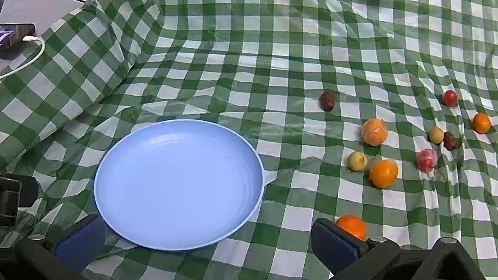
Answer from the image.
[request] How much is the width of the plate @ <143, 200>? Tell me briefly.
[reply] For the plate @ <143, 200>, the width is 20.0cm.
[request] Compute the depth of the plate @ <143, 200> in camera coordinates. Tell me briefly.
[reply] The distance between the lens and the plate @ <143, 200> is 36.5cm.
